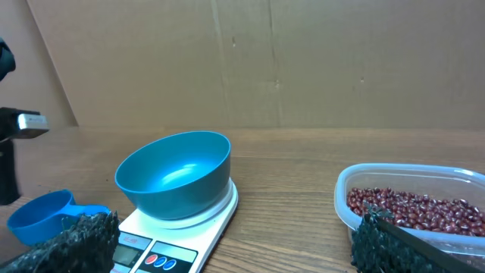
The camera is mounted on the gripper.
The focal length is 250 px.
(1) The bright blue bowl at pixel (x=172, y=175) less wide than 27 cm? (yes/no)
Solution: Yes.
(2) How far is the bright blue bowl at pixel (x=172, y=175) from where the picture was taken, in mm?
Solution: 422 mm.
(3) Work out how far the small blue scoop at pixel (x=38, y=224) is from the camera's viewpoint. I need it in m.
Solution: 0.350 m.
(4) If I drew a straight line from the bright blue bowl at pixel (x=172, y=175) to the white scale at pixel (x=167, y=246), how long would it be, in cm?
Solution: 13.5 cm.
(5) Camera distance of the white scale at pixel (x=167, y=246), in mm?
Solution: 311 mm.
